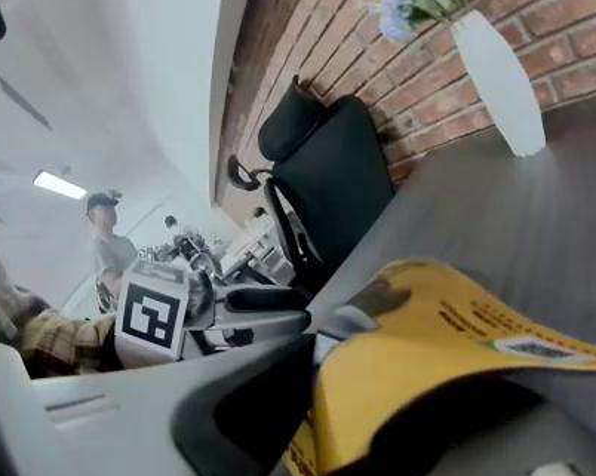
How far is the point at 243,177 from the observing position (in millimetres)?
1179

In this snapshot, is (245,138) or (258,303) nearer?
(258,303)

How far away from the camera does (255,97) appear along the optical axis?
2.868 feet

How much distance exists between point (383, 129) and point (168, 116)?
185.4cm

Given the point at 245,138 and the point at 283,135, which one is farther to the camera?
the point at 245,138

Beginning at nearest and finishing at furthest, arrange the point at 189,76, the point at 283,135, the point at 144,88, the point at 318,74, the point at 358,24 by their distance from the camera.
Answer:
1. the point at 358,24
2. the point at 318,74
3. the point at 283,135
4. the point at 189,76
5. the point at 144,88

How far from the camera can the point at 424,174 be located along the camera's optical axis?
43.4 cm

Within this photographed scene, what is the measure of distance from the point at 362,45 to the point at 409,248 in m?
0.492

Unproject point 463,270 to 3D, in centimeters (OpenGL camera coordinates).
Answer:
(17.2, -3.6, -19.7)

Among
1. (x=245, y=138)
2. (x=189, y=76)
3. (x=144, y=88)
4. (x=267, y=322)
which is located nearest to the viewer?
(x=267, y=322)

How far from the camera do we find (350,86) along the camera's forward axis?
53.4 centimetres

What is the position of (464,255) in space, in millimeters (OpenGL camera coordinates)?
(184, -21, -209)

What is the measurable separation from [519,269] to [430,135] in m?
0.457

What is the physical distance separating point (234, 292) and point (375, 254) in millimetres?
224

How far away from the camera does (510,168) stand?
0.232 m

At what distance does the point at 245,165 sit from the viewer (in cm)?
156.9

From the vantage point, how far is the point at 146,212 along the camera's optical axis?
412.5cm

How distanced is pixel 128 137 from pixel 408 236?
442.3 cm

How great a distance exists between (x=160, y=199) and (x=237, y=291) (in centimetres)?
477.5

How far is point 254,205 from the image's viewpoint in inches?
87.92

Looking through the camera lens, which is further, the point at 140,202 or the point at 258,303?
the point at 140,202

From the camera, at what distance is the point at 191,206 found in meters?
4.287

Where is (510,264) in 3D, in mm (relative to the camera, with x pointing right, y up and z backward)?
(197, -27, -156)
